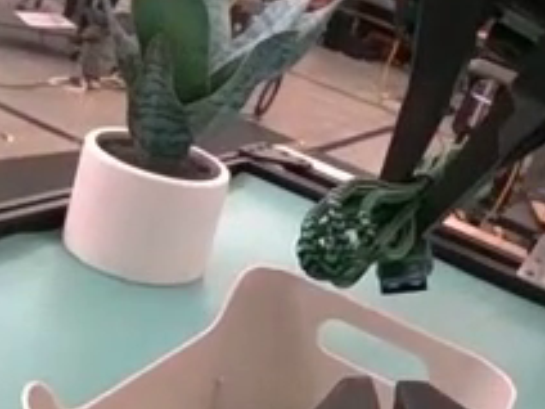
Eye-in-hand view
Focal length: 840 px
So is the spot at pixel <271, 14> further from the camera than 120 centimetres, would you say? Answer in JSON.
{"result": false}
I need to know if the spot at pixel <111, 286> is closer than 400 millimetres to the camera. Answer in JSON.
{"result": false}
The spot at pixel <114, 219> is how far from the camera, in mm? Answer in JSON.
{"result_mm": 553}
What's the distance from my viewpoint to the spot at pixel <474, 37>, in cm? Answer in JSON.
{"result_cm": 25.7}
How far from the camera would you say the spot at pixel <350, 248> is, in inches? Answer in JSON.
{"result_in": 8.8}
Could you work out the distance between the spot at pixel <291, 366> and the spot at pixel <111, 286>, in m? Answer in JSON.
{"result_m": 0.145}
